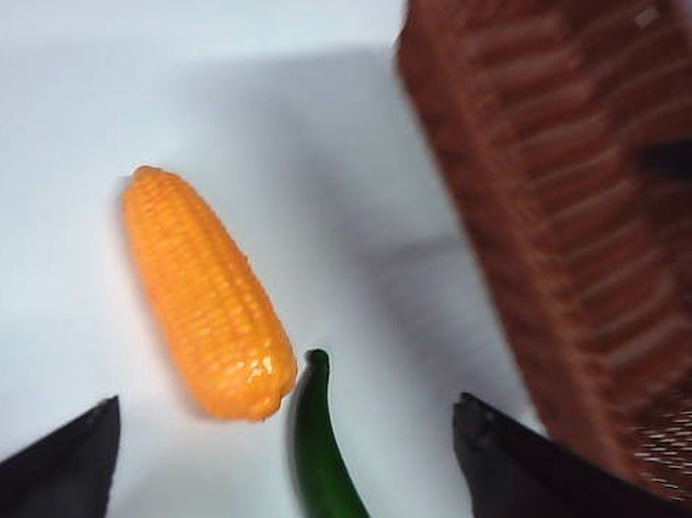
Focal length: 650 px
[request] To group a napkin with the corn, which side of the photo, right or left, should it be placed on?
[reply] left
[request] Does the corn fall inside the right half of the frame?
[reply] no
